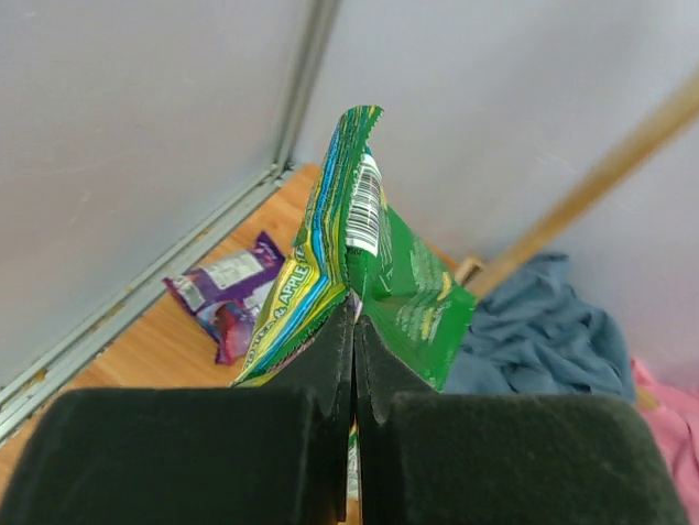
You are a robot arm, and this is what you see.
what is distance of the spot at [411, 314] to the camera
approximately 17.4 cm
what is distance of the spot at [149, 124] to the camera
approximately 40.2 cm
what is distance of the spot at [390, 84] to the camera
approximately 56.9 cm
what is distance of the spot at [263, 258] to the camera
approximately 53.9 cm
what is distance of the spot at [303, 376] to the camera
approximately 8.8 cm
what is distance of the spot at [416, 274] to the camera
approximately 18.0 cm
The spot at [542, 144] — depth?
approximately 52.5 cm
